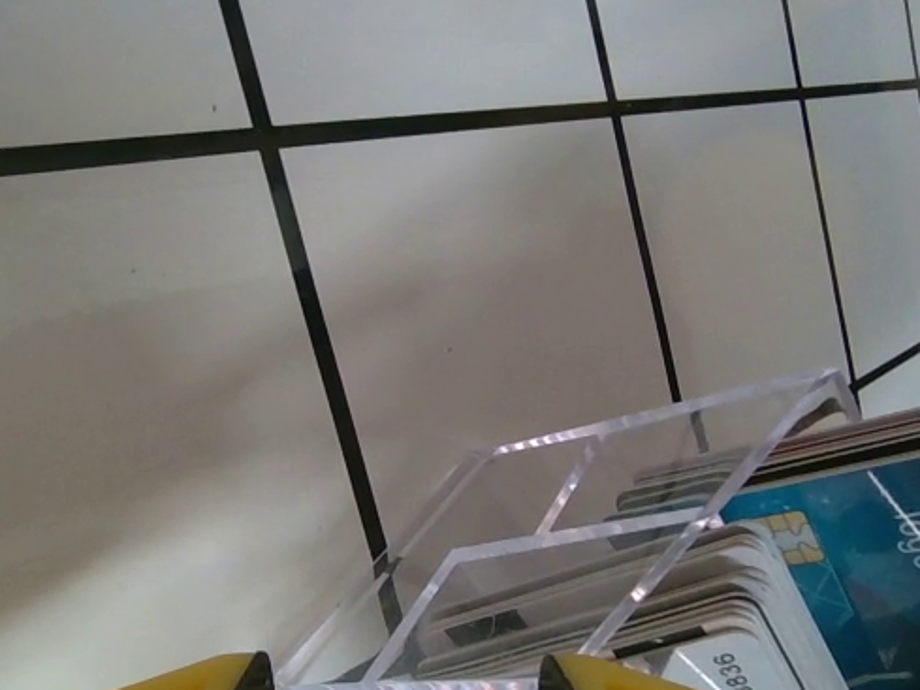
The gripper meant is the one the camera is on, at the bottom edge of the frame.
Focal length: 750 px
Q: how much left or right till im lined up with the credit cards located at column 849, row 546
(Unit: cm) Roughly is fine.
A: 7 centimeters to the right.
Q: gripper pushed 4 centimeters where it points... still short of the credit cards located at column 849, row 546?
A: No.
